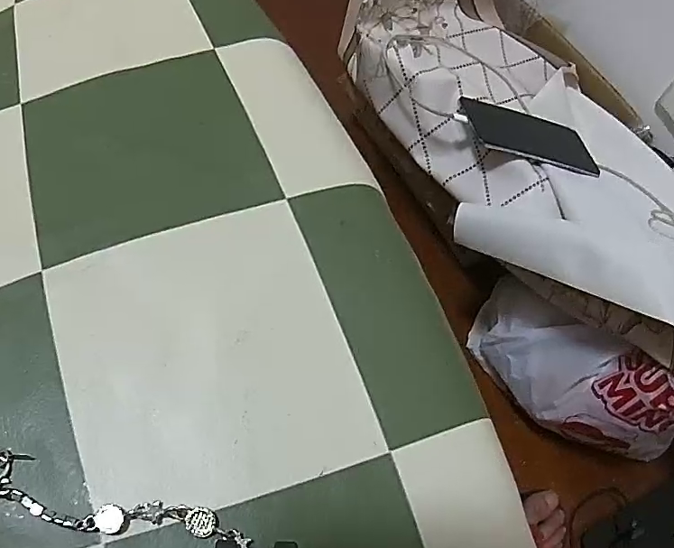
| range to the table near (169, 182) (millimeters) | 163 |
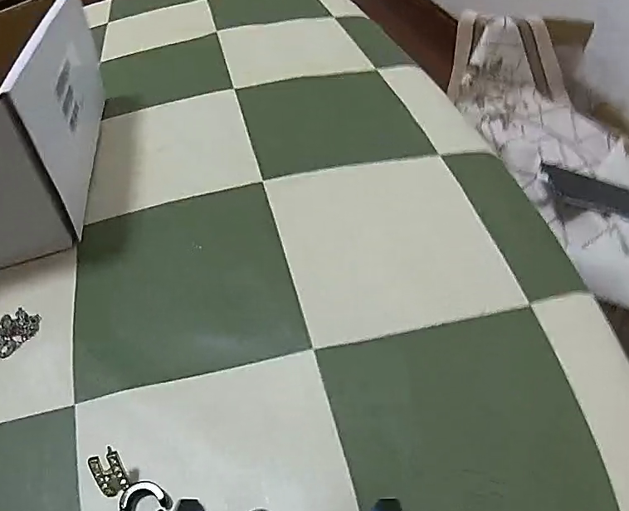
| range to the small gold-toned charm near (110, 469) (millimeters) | 123 |
